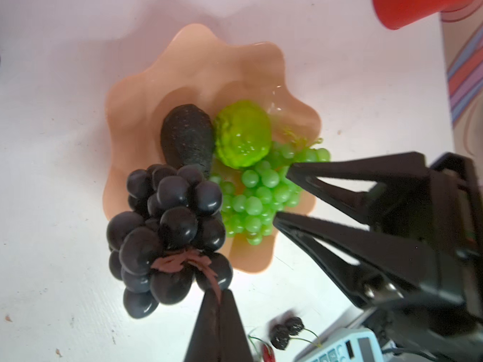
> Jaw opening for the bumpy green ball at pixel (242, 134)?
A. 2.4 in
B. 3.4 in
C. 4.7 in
A.
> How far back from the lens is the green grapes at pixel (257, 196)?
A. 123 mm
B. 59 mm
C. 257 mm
C.
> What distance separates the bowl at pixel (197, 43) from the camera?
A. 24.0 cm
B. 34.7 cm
A.
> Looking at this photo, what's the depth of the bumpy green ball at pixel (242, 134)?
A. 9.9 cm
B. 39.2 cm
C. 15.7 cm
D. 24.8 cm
D.
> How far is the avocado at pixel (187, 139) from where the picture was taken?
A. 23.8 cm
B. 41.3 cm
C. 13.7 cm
A.
